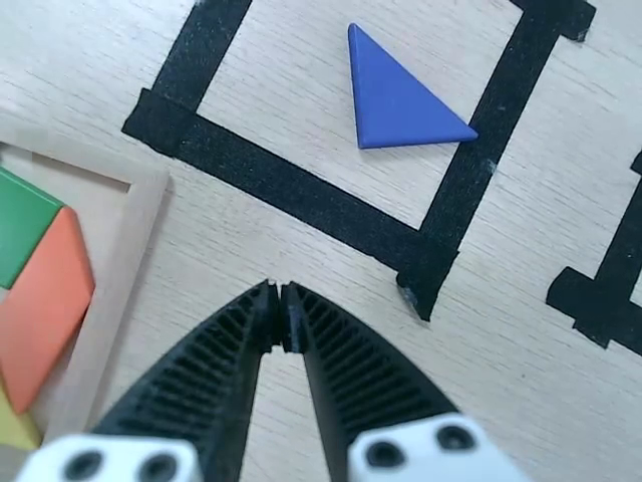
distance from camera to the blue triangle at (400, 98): 177 mm
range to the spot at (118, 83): 173 mm
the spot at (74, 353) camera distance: 171 mm
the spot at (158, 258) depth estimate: 175 mm
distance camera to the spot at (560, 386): 192 mm
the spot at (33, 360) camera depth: 164 mm
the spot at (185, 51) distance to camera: 176 mm
